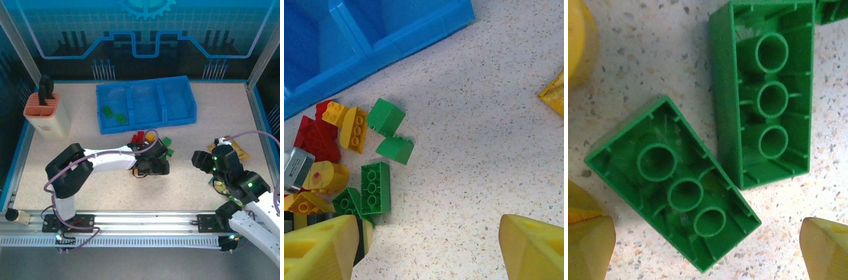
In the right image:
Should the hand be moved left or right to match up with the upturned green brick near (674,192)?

left

